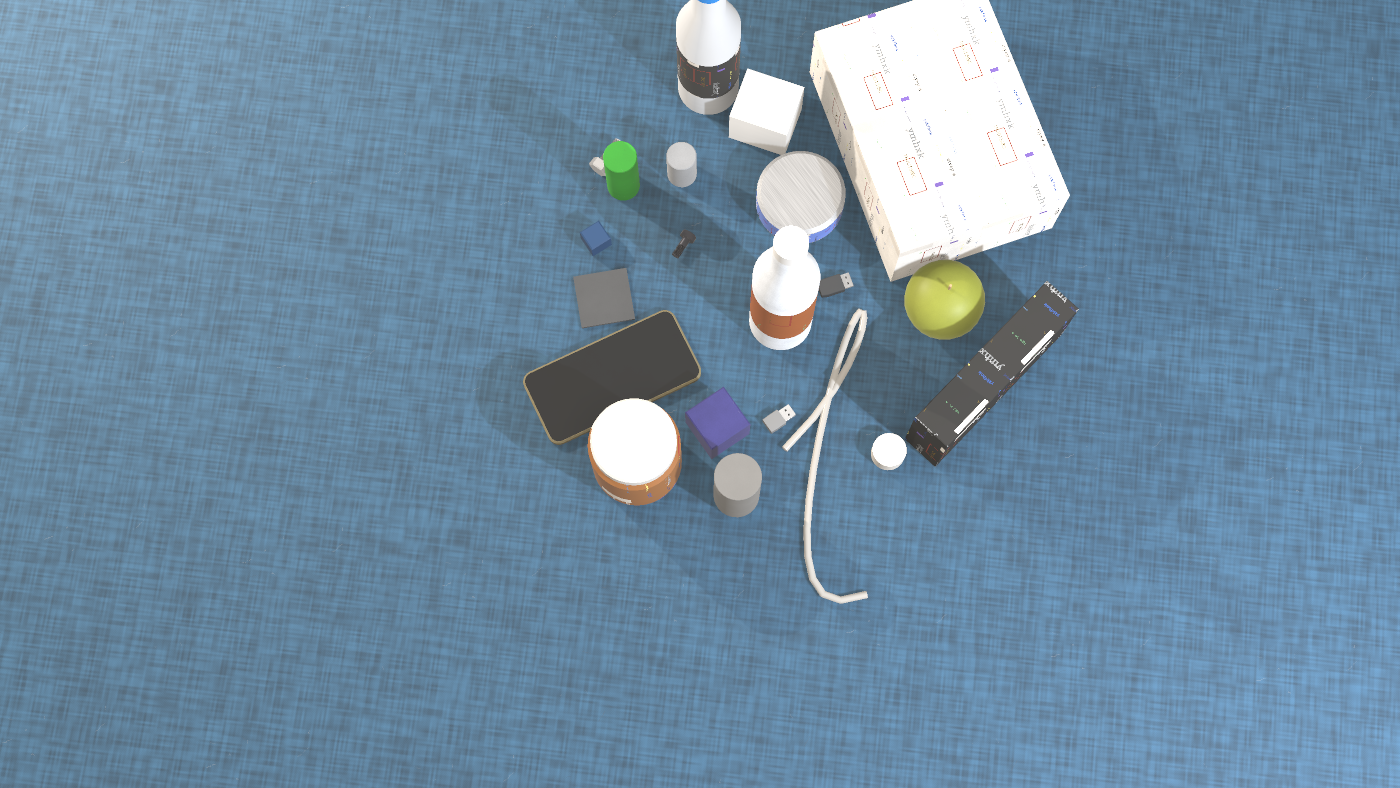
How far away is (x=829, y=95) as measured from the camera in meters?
1.772

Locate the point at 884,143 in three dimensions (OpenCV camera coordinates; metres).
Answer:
(0.171, -0.232, 1.713)

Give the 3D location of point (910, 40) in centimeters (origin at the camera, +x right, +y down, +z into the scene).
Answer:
(19.8, -33.2, 173.8)

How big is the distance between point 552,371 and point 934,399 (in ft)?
1.189

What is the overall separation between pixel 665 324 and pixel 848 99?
0.272 metres

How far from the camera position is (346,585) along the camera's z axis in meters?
1.710

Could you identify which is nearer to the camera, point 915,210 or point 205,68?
point 915,210

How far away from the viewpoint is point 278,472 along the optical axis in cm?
173.6

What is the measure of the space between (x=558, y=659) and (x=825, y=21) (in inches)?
26.84

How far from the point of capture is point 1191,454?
1737 millimetres

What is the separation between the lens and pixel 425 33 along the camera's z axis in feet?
6.046

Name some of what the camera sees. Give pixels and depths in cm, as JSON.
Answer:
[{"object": "block", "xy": [595, 238], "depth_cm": 176.8}, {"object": "can", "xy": [801, 194], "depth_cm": 176.4}]

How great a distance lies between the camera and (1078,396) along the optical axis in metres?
1.751

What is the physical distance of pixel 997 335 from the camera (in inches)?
65.84

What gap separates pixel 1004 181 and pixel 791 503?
1.170ft

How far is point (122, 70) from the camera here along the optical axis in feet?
6.018
